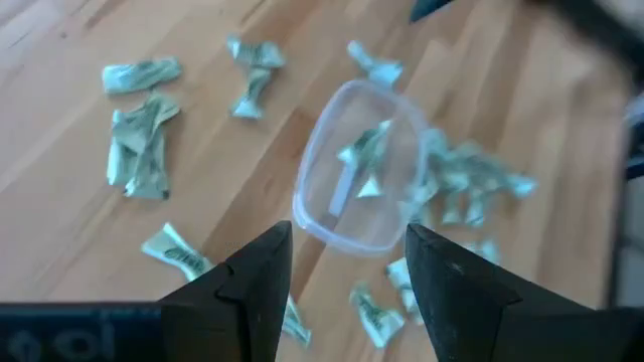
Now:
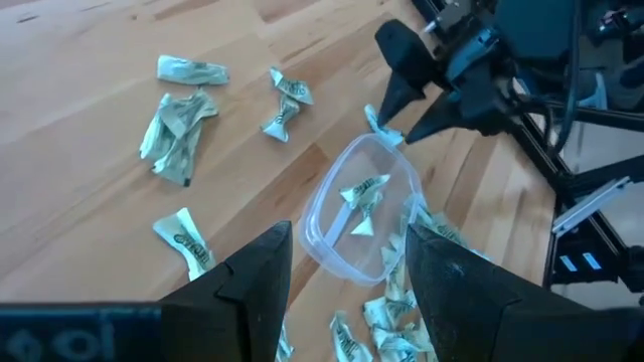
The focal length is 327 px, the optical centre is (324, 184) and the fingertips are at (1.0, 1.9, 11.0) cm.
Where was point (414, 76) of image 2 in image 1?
out of view
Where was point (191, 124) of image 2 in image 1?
[151, 133]
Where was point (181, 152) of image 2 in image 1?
[149, 166]
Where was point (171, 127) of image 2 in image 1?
[130, 144]
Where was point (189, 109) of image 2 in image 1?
[144, 118]
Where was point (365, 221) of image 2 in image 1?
[370, 180]
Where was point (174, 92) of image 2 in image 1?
[126, 104]
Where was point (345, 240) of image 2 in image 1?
[352, 207]
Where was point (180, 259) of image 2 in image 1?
[178, 272]
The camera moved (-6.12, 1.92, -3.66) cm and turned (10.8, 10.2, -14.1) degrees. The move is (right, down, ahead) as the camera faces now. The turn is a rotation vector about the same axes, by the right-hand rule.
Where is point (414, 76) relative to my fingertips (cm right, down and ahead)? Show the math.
Same point in image 1: out of view, so can't triangulate
Depth by eye: about 31.6 cm
Right of the camera = (x - centre x) * depth / focal length = (414 - 324) * 31.6 / 327 = 8.7 cm
Down from the camera = (y - centre y) * depth / focal length = (76 - 184) * 31.6 / 327 = -10.4 cm
Offset = (right, down, depth) - fingertips = (8.7, -10.4, 31.6) - (1.0, 1.9, 11.0) = (7.7, -12.3, 20.6) cm
Between the fingers? no
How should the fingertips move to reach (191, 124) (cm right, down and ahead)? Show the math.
Same point in image 1: (151, 133)
Lens distortion: small
Corrected for the turn = (151, 133) rotated by (-10.8, -10.2, 14.1) degrees = (87, 141)
Disparity in x = 87 - 191 = -104 px
Pixels from centre = 87 - 324 = -237 px
Depth = (focal length * move right - pixels from centre * move ahead) / disparity = (327 * (-6.12) - (-237) * (-3.66)) / (-104) = (-2001.24 - 867.42) / (-104) = -2868.66 / (-104) = 27.6 cm
Right of the camera = (x - centre x) * depth / focal length = (191 - 324) * 27.6 / 327 = -11.2 cm
Down from the camera = (y - centre y) * depth / focal length = (124 - 184) * 27.6 / 327 = -5.1 cm
Offset = (right, down, depth) - fingertips = (-11.2, -5.1, 27.6) - (1.0, 1.9, 11.0) = (-12.2, -7.0, 16.6) cm
Between the fingers? no
